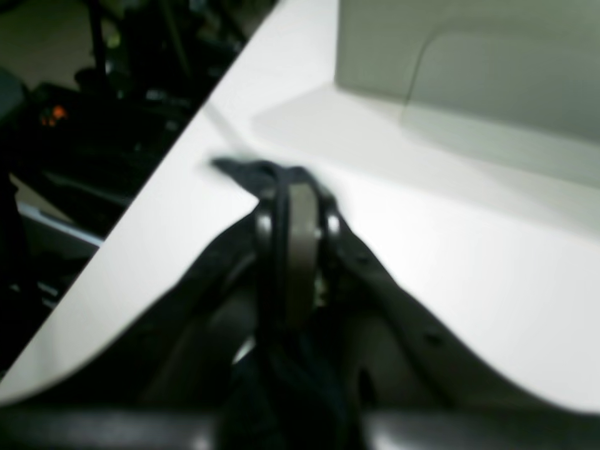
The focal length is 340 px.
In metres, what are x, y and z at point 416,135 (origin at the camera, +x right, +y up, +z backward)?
(0.144, 0.110, -0.426)

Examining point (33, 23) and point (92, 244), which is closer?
point (92, 244)

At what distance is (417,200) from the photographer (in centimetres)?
37.9

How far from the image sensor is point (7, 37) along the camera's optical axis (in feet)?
6.154

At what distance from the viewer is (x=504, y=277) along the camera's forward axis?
1.076ft

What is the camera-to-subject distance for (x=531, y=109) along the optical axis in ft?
1.292

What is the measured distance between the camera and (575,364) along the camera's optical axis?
285 mm

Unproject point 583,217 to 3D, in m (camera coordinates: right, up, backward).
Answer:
(0.288, 0.007, -0.352)

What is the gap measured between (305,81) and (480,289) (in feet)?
1.183

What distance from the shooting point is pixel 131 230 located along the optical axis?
388mm

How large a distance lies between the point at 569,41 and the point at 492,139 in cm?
11.3

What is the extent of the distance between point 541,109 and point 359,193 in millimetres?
224

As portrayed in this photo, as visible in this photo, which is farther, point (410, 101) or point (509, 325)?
point (410, 101)

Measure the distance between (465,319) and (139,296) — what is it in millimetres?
319

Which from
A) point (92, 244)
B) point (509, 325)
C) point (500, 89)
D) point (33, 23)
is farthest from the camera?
point (33, 23)

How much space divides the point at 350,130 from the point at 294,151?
0.258 feet

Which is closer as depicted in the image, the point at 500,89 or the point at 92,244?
the point at 500,89

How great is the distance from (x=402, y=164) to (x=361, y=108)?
0.107 m

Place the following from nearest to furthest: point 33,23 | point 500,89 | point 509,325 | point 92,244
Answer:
point 509,325 → point 500,89 → point 92,244 → point 33,23

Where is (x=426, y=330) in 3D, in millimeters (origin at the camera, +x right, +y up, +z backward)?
(24, -20, -64)

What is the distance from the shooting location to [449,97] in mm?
424

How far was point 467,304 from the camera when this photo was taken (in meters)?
0.317

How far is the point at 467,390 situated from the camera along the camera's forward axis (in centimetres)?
5.2
